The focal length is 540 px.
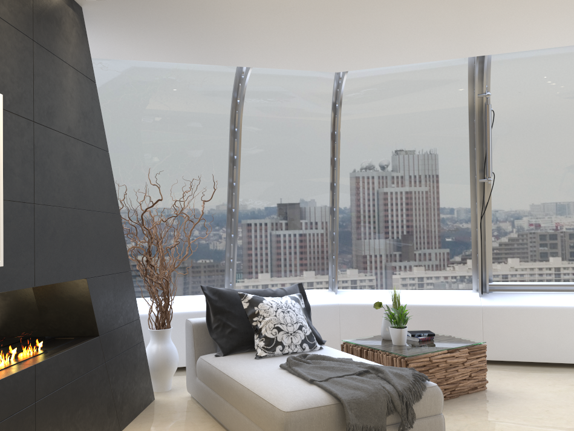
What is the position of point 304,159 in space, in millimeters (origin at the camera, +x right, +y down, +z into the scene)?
(202, -645, 6193)

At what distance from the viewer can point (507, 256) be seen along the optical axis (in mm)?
6026

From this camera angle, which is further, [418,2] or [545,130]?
[545,130]

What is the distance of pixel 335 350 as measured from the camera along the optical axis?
4488 mm

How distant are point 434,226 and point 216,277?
2.59 meters

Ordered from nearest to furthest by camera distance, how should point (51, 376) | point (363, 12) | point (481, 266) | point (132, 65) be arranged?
point (51, 376) < point (363, 12) < point (132, 65) < point (481, 266)

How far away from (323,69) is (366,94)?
1.22 meters

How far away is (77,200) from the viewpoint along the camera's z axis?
131 inches

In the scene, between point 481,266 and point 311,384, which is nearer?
point 311,384

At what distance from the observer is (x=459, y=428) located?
150 inches

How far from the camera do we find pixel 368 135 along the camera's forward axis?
611 centimetres

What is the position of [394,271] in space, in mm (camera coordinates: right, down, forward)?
(1284, 671, 6429)

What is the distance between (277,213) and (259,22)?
2839 mm

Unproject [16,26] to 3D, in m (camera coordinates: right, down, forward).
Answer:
(-1.36, -0.95, 2.70)

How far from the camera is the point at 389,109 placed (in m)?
5.96

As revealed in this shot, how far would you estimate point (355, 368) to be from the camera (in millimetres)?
3579

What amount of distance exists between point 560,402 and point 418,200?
2570 millimetres

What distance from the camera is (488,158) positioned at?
5535mm

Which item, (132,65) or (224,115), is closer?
(132,65)

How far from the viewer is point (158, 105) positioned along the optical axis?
221 inches

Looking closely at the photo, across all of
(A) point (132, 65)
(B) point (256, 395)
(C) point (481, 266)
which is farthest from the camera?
(C) point (481, 266)

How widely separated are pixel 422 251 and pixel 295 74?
2.49 m

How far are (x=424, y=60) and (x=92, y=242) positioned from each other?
122 inches
